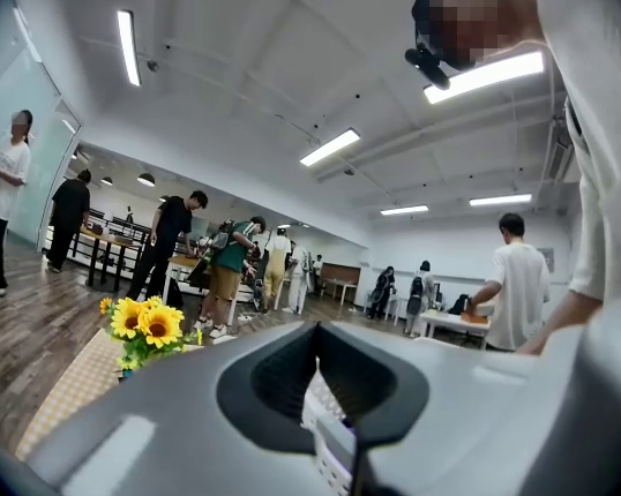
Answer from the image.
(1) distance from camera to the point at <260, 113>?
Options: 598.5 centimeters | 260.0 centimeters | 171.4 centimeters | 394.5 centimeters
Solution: 260.0 centimeters
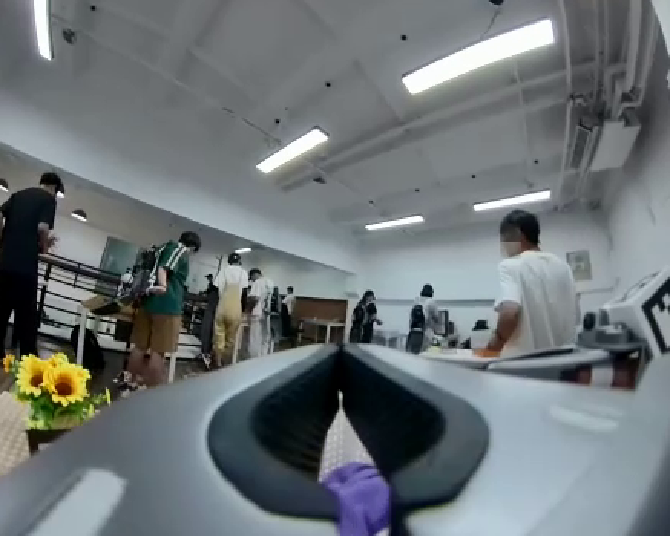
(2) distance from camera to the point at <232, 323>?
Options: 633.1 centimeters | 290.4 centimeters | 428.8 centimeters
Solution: 290.4 centimeters
